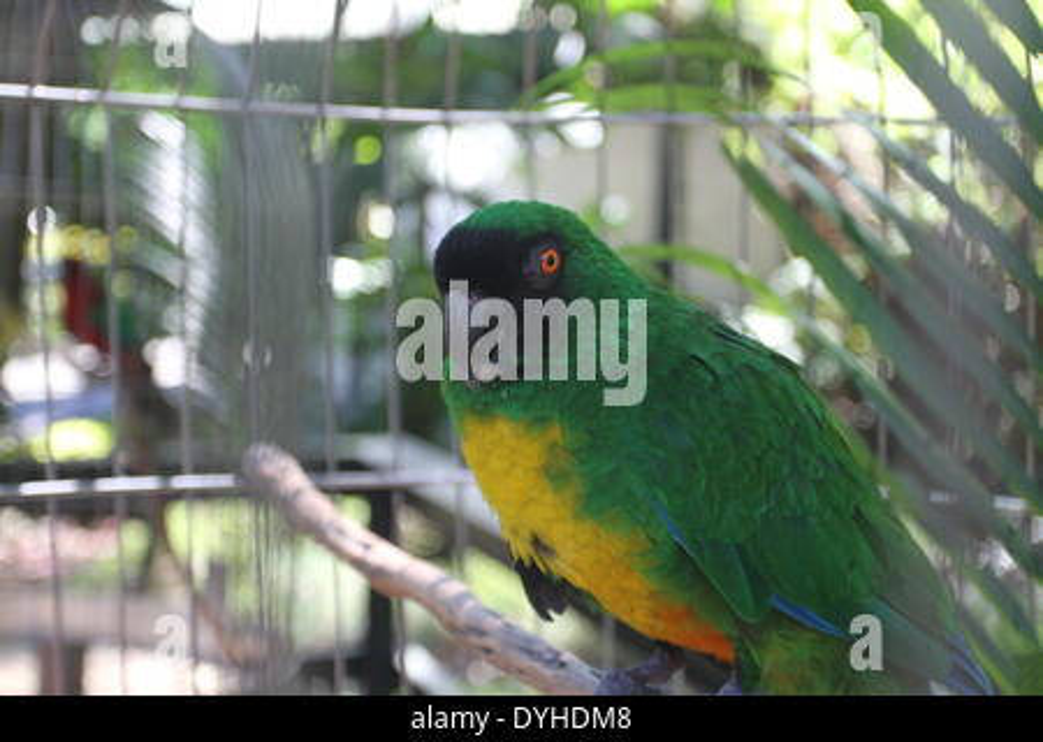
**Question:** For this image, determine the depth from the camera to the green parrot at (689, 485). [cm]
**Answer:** 58.9

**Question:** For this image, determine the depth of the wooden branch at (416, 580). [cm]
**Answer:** 68.3

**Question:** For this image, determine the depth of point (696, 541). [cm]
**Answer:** 58.4

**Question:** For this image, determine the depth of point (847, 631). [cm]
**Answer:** 59.4

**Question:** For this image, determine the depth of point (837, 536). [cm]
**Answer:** 60.3

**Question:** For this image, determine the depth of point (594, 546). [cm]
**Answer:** 58.6

